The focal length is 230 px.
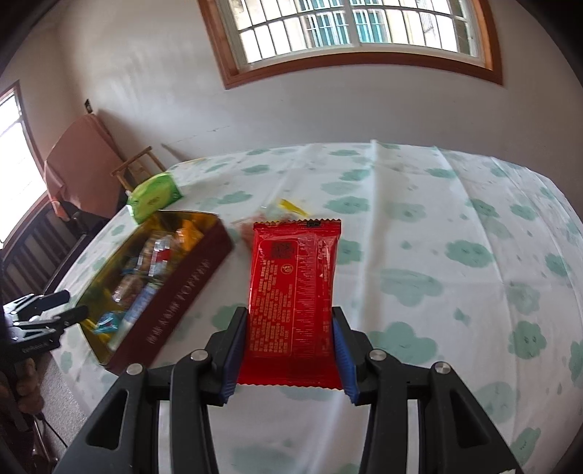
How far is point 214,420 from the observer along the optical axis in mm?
137

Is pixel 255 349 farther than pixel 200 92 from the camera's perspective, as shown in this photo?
No

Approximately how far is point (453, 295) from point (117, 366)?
346 millimetres

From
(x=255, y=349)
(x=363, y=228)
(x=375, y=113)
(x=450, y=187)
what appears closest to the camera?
(x=255, y=349)

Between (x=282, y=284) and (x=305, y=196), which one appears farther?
(x=305, y=196)

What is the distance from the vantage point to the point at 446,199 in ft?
0.95

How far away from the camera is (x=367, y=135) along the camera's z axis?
1.05 metres

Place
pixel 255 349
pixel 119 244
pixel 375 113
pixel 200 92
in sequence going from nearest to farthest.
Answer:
pixel 255 349 → pixel 119 244 → pixel 375 113 → pixel 200 92

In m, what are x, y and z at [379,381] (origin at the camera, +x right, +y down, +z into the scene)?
(0.030, 0.047, 0.059)

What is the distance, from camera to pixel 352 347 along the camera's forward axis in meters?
0.08

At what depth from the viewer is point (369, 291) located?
0.683 ft

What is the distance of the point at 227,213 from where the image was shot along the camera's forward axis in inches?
14.81

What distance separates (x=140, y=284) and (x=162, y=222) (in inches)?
5.19

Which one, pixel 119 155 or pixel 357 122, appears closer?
pixel 357 122

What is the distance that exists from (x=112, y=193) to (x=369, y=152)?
92.77 inches

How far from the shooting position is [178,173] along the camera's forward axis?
2.153 feet

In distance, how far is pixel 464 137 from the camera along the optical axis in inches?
32.47

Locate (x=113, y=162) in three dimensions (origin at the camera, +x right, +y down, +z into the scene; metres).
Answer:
(-1.784, -0.792, 1.661)

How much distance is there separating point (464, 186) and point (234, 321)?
414 millimetres

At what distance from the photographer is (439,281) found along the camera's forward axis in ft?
0.64

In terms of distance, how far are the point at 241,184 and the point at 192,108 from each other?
4.115 ft

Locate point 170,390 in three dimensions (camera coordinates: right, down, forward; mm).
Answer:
(-43, 53, 57)

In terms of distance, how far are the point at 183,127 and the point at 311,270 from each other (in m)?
1.69
